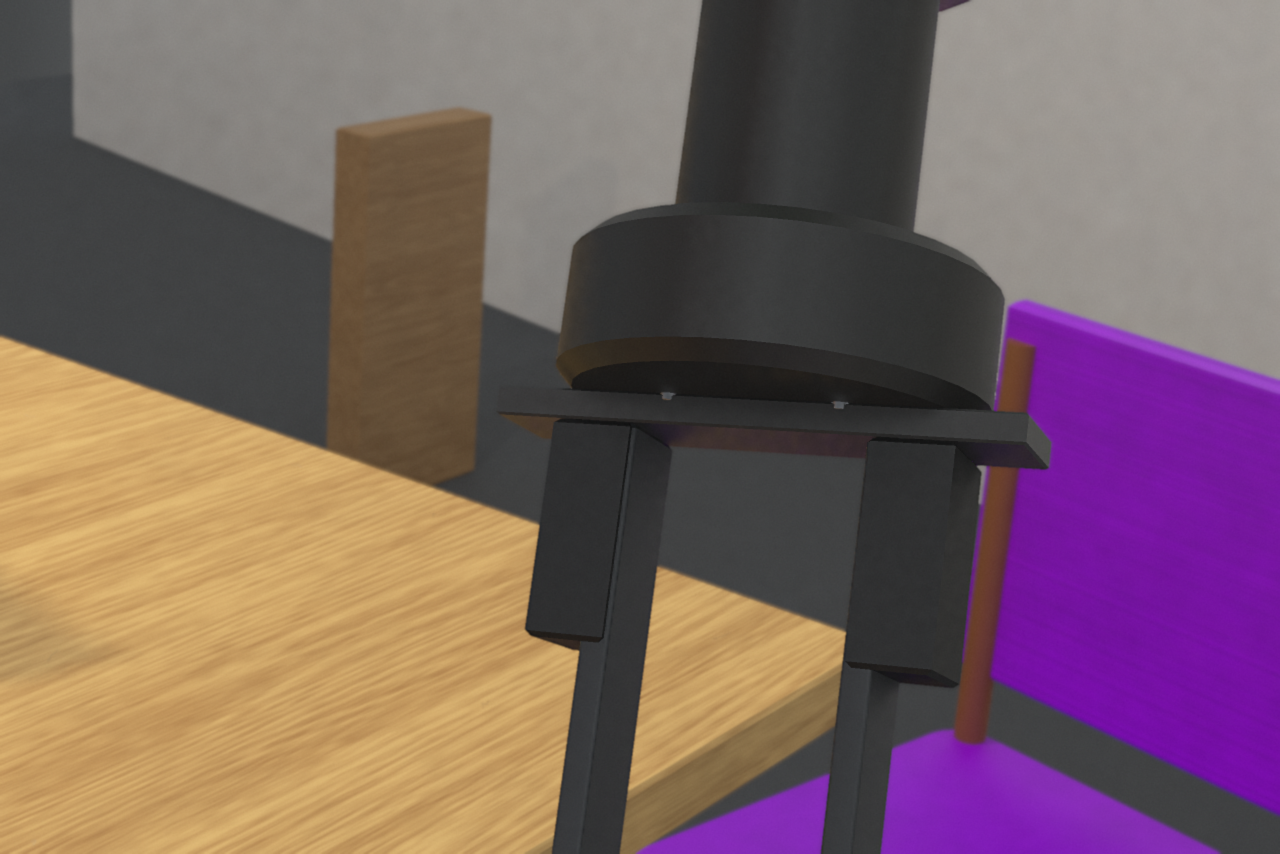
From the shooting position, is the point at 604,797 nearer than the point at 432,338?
Yes

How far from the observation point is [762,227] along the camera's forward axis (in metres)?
0.384

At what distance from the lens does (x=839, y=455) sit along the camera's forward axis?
0.423m

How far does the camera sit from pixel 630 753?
424mm

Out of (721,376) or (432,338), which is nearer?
(721,376)

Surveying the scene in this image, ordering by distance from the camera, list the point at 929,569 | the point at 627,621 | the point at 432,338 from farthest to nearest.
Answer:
the point at 432,338 > the point at 627,621 > the point at 929,569

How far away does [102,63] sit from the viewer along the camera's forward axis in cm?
577.0

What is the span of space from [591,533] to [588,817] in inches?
2.09

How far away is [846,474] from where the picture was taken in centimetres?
385.5

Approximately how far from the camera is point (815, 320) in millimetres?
380

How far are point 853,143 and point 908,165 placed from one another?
0.049 ft

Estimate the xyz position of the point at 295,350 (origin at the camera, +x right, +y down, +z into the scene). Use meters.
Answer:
(-0.677, -0.150, 4.296)

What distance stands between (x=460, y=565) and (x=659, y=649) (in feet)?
0.388

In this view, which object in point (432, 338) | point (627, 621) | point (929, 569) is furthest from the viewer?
point (432, 338)

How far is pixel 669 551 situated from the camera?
136.16 inches

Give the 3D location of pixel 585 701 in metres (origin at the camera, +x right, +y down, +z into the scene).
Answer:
(-0.010, 0.051, 0.409)

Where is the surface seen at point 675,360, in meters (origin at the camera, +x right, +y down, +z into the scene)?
(0.006, -0.012, 0.387)

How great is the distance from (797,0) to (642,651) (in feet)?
0.422

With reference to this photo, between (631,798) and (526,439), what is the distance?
3106 millimetres

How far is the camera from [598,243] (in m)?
0.404

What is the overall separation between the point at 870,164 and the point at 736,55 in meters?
0.033

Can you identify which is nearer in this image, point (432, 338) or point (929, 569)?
point (929, 569)

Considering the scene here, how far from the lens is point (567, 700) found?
0.875 metres
